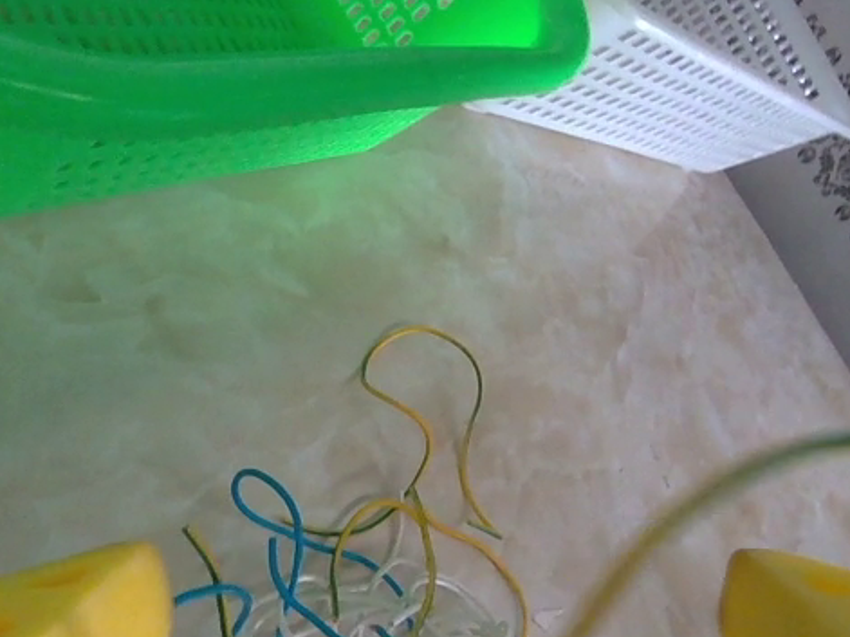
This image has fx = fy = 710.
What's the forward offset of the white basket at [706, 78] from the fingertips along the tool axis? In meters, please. 0.293 meters in the pointing direction.
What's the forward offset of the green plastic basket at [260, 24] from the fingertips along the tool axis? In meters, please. 0.240 meters in the pointing direction.
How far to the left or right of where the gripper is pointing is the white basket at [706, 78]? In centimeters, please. 12.7 centimeters to the right.
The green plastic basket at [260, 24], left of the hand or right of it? From what I can see, left.
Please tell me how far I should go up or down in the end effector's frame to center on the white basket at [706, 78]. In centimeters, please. The up/down move of the end effector in its own frame that lines it up with the white basket at [706, 78] is 2.8 centimeters up.
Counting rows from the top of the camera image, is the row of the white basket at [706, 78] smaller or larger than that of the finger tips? The row number is smaller for the white basket at [706, 78].
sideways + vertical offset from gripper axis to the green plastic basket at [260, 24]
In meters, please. The gripper should go 0.075 meters to the left and 0.055 meters up.
